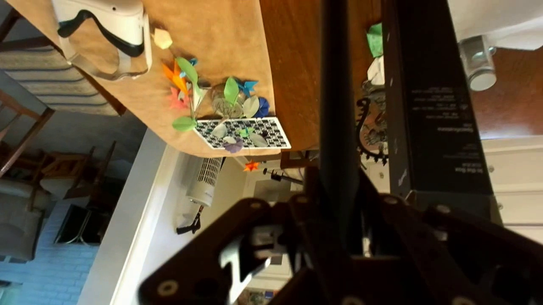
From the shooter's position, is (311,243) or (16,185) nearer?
(311,243)

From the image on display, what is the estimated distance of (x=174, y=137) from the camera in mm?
1062

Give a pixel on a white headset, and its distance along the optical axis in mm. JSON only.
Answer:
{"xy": [115, 17], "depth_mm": 575}

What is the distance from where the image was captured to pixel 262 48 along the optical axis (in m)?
0.696

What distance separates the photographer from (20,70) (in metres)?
1.370

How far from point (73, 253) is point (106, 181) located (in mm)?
766

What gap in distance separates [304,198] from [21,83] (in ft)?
5.944

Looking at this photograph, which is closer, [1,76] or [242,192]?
[1,76]

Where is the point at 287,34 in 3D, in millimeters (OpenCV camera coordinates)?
(29, -254, 662)

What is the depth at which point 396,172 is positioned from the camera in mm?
327

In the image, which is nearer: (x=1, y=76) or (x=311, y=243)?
(x=311, y=243)

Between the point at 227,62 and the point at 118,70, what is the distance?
0.259 m

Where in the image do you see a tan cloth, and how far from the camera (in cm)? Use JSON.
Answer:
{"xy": [229, 25], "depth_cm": 65.6}

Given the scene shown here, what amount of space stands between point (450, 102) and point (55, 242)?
153.03 inches

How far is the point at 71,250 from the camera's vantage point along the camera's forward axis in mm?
3083

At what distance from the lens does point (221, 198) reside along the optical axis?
2.178m

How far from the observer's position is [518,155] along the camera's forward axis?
1.954 m

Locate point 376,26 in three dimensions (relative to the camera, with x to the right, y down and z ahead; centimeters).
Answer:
(20.2, -25.1, 61.2)

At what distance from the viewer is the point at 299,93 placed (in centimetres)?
81.4
